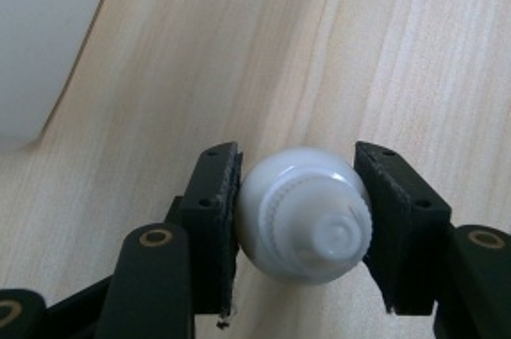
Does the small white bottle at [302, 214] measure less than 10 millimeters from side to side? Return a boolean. false
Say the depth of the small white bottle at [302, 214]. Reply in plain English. In this image, the depth of the small white bottle at [302, 214] is roughly 7.7 centimeters.
